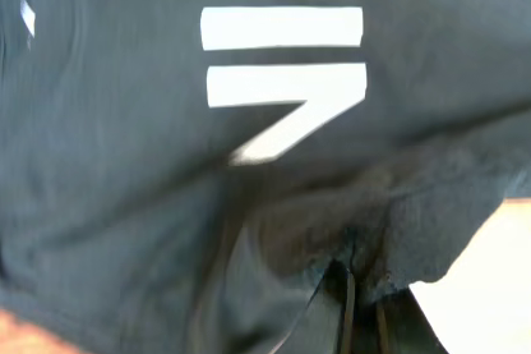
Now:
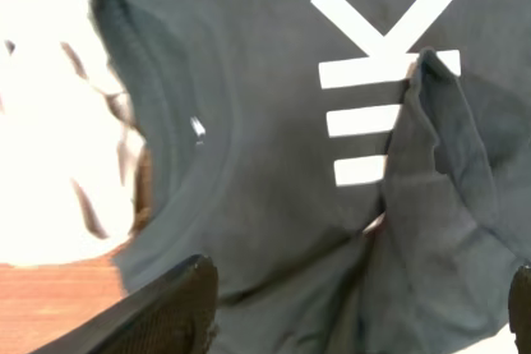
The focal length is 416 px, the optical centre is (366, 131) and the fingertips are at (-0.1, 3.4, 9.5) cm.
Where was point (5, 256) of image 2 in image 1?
out of view
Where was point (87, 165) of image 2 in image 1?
out of view
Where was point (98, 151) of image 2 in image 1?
out of view
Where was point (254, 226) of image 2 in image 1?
[101, 147]
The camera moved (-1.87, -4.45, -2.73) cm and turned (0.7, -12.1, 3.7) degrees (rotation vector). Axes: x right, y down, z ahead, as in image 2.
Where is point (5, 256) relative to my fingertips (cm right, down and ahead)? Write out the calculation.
Match in image 1: out of view, so can't triangulate
Estimated depth ≈ 24.3 cm
Right of the camera ≈ -21.4 cm
Down from the camera ≈ 7.4 cm
From the fingertips = (right, down, depth) - fingertips = (-21.4, 7.4, 24.3) - (-0.1, 3.4, 9.5) = (-21.3, 4.0, 14.8) cm
If I closed now, would that point be between the fingertips? no
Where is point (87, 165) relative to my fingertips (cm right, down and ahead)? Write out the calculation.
Match in image 1: out of view, so can't triangulate
Estimated depth ≈ 24.1 cm
Right of the camera ≈ -16.4 cm
Down from the camera ≈ 2.0 cm
From the fingertips = (right, down, depth) - fingertips = (-16.4, 2.0, 24.1) - (-0.1, 3.4, 9.5) = (-16.3, -1.4, 14.6) cm
If I closed now, would that point be between the fingertips? no
